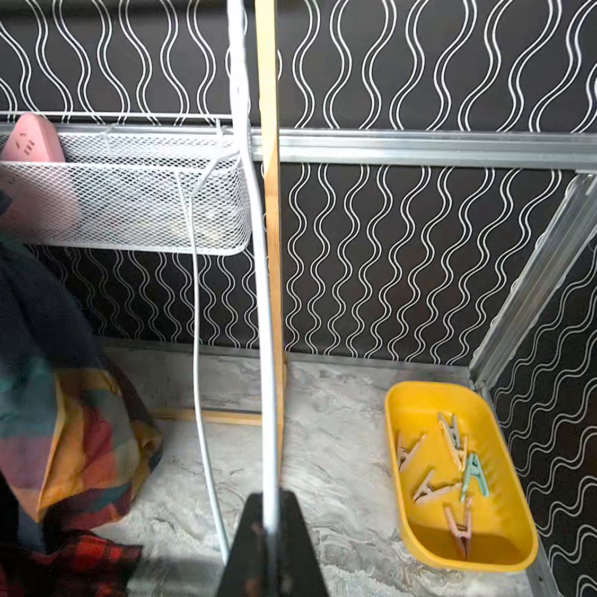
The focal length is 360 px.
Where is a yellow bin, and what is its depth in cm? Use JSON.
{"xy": [504, 535], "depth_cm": 8.1}
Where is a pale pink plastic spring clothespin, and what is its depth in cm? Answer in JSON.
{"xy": [405, 456], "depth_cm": 57.0}
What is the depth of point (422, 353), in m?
0.715
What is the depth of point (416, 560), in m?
0.482
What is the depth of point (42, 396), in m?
0.272
